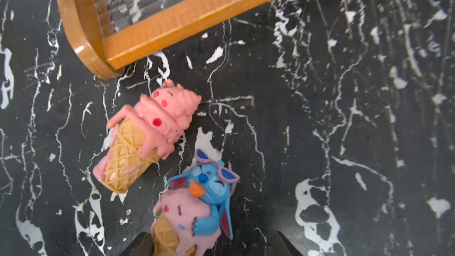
If this photo were flipped upside down, would the pink cone @ (149, 136) appear above the blue-character cone @ (190, 215)?
no

Which side of centre would the pink cone @ (149, 136) appear on in a copy of this photo wrongly mirrored left-to-right once, right or left?
right

